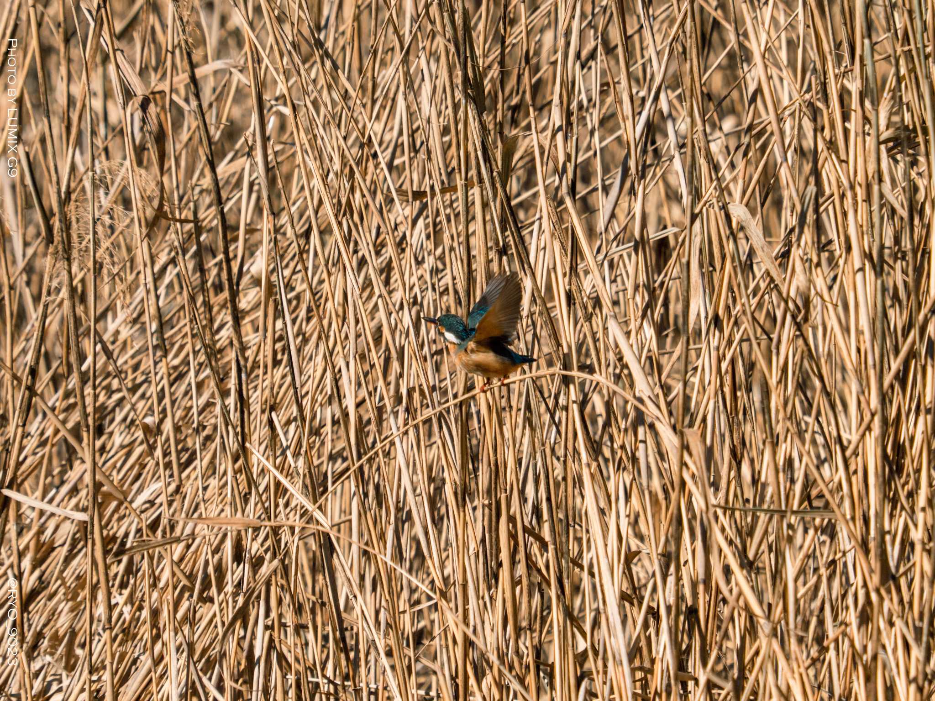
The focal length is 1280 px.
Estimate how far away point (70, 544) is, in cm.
230.9
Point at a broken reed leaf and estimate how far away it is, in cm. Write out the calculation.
Position in the image: (756, 239)
Opposite edges: (733, 202), (782, 288)
Size in pixels = sqrt((782 - 733)^2 + (288 - 202)^2) = 99 px
Real size: about 11.9 cm
Distance = focal length * real size / size in pixels = 1280 * 11.9 / 99 = 153.9 cm
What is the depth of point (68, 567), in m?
2.294
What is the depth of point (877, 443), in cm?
151.2
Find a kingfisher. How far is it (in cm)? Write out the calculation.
Position in the image: (487, 332)
Opposite edges: (480, 391), (503, 275)
Size in pixels = sqrt((503 - 480)^2 + (391 - 275)^2) = 118 px
Real size: about 16.0 cm
Distance = focal length * real size / size in pixels = 1280 * 16.0 / 118 = 173.6 cm
